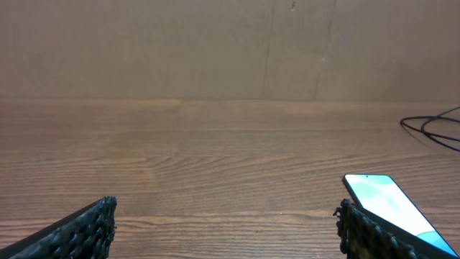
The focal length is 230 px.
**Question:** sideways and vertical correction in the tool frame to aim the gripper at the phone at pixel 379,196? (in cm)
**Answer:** 20.9 right / 15.5 down

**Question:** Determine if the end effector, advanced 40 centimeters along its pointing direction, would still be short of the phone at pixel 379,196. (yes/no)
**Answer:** no

